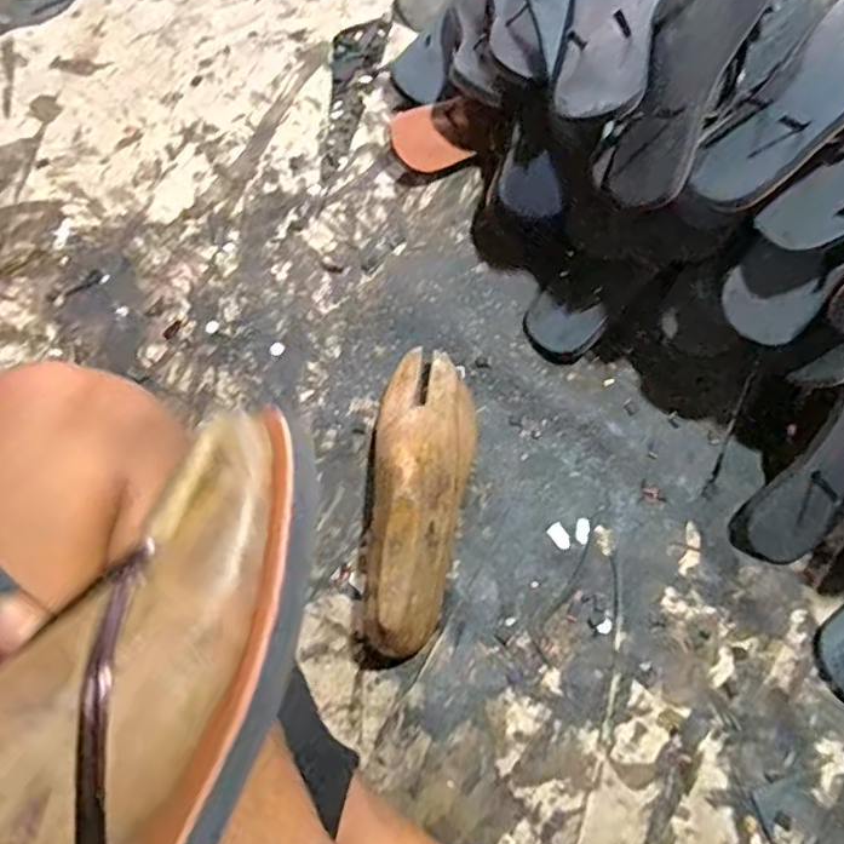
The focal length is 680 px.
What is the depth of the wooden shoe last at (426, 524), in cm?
54.0
